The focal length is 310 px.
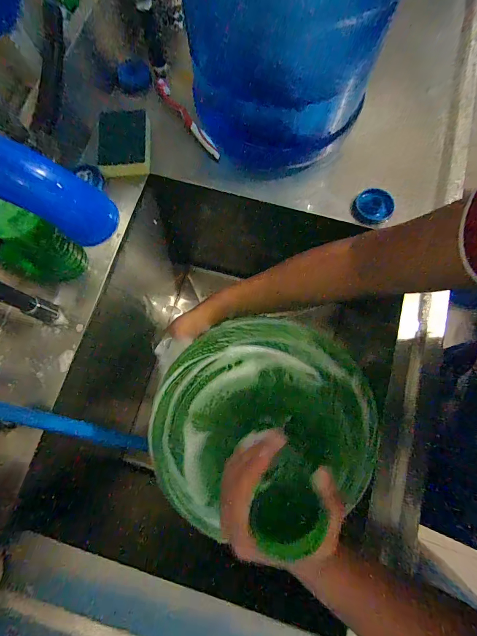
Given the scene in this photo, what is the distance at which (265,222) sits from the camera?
477 millimetres

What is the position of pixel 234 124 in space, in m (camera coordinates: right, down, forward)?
(-0.006, -0.268, 0.425)

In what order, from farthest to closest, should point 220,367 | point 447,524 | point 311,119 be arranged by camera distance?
point 311,119 > point 447,524 > point 220,367

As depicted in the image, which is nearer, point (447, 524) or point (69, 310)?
point (447, 524)

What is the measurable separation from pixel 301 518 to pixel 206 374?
0.145 m

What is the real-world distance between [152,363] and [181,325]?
0.073 metres

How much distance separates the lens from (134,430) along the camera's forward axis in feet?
1.407

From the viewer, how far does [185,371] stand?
0.319 meters

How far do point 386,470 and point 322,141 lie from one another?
1.471ft

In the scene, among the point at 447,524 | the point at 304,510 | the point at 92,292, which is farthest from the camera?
the point at 92,292

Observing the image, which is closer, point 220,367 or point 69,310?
point 220,367

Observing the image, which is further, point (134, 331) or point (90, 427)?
point (134, 331)

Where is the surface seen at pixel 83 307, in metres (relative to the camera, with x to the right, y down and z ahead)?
(-0.228, -0.016, 0.451)

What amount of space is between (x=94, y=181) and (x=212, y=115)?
0.675ft

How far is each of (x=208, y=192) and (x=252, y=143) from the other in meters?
0.094

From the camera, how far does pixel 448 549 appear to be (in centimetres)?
32.7

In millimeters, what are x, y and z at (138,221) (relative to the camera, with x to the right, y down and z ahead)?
(-159, -154, 490)

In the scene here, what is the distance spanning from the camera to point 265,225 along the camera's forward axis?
0.481m

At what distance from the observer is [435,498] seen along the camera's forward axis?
1.164 feet

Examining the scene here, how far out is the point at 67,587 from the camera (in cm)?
35.8

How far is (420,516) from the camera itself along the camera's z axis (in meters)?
0.351

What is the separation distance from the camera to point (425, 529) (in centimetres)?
34.3

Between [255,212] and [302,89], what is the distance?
0.527 feet
